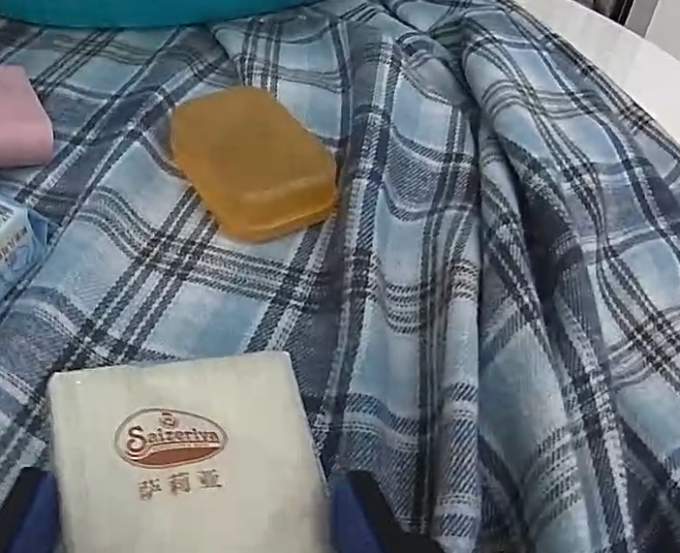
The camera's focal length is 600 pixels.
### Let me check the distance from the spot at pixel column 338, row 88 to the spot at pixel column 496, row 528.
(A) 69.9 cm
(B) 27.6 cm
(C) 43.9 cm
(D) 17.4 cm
D

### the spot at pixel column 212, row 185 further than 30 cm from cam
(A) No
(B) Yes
A

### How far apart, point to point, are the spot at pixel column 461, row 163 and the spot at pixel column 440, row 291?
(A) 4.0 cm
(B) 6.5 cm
B

